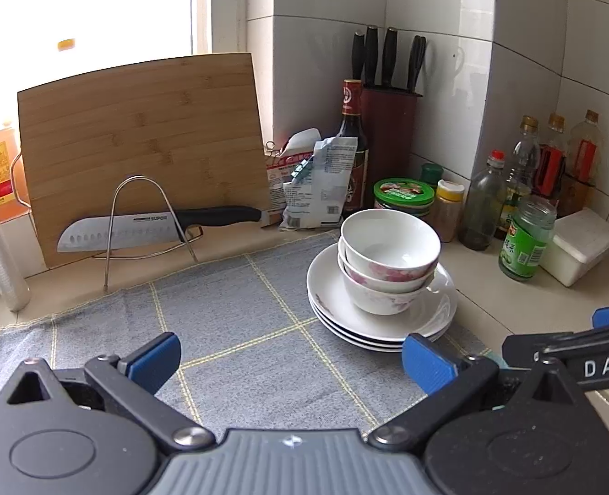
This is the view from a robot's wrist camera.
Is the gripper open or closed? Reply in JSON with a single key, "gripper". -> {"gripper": "open"}
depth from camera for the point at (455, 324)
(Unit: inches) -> 15.6 inches
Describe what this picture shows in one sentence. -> A gripper faces a kitchen counter with a wooden cutting board, a knife on a wire stand, stacked bowls and plates on a cloth, and various bottles and jars near a tiled wall.
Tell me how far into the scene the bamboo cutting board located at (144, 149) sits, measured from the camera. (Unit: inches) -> 16.2 inches
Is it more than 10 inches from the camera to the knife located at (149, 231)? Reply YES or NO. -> YES
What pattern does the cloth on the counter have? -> It is grey with yellowish lines crossing to form large squares.
